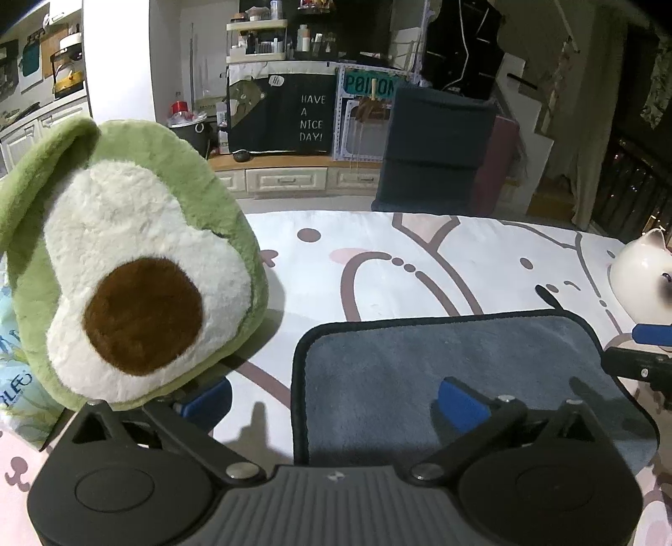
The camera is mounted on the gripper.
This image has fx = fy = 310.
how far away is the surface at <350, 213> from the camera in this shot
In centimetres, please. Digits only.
35.9
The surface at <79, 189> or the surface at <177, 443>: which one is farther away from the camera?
surface at <79, 189>
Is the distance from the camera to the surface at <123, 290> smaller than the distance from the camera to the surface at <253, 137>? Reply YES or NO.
YES
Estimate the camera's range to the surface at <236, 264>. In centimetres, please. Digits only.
17.9
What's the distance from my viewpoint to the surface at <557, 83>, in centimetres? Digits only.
131.4
